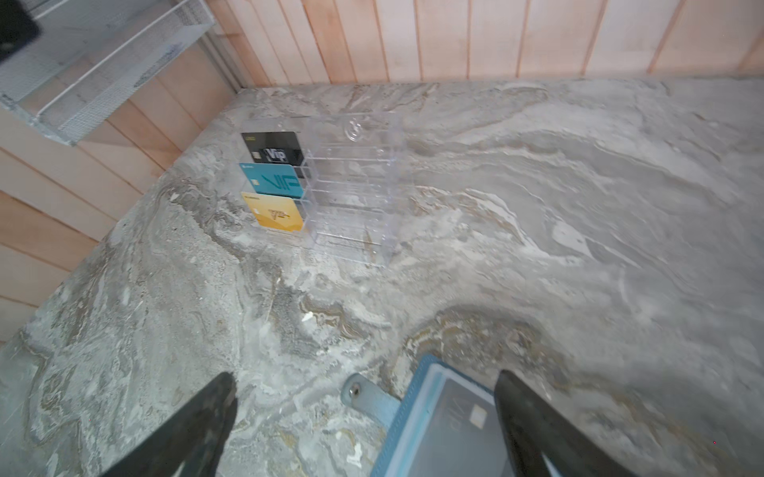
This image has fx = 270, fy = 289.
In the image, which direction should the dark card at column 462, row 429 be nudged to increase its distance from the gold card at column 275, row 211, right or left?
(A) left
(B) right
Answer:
B
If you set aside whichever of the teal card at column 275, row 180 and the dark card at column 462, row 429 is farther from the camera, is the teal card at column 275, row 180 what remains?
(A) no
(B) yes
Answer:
A
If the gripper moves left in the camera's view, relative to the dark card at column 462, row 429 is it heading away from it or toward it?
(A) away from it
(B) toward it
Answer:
A
